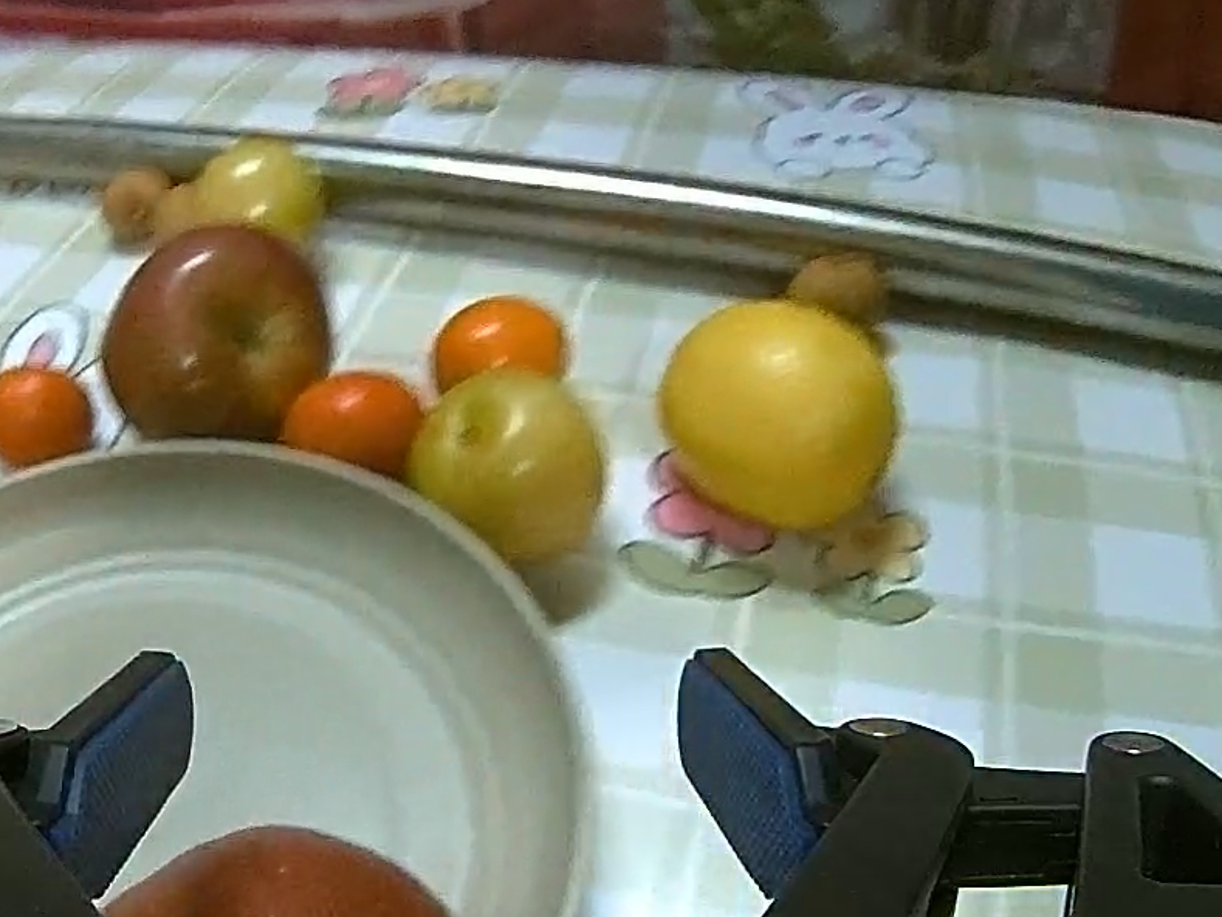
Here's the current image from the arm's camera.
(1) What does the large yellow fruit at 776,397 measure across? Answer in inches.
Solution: Something like 2.4 inches.
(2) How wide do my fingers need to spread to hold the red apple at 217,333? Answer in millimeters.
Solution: Best guess: 61 millimeters.
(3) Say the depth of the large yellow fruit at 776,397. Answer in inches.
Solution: It's roughly 10.5 inches from the lens.
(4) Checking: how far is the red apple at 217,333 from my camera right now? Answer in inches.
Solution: The red apple at 217,333 sits about 11.8 inches away.
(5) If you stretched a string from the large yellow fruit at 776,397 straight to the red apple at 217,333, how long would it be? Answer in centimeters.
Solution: They're about 14.2 centimeters apart.
